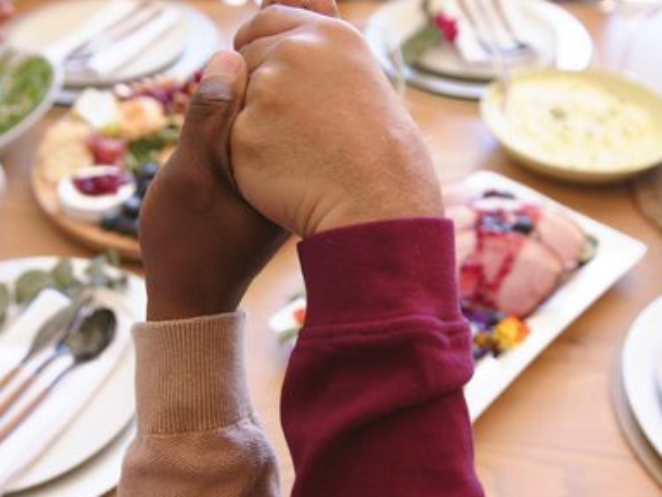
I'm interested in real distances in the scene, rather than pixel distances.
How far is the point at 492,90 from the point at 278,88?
29.4 inches

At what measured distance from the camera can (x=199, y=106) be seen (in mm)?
491

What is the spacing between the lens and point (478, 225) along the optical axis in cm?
91

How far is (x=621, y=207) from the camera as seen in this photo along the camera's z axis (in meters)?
1.04

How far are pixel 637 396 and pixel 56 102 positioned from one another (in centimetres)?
95

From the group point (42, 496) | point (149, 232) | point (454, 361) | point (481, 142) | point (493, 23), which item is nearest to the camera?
point (454, 361)

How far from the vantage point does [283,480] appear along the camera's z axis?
2.29 feet

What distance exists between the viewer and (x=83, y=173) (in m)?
1.02

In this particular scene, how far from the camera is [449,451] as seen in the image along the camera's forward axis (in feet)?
1.40

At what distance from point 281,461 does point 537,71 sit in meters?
0.78

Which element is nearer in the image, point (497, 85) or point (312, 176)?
point (312, 176)

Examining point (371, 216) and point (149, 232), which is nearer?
point (371, 216)

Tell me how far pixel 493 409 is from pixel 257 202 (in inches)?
15.7

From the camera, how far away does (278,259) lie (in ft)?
3.10

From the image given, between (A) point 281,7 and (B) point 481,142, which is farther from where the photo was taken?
(B) point 481,142

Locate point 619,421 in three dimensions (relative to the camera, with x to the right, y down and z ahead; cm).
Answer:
(28, 17, 76)

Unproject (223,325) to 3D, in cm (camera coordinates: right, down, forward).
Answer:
(-8, 5, 54)

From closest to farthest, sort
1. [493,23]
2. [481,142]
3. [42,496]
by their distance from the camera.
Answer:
[42,496], [481,142], [493,23]

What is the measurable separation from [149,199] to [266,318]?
1.14ft

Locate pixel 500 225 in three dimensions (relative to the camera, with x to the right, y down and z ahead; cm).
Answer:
(20, -3, 92)

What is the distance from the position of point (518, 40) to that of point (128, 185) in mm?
731

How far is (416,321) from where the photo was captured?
41cm

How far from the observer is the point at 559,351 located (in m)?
0.84
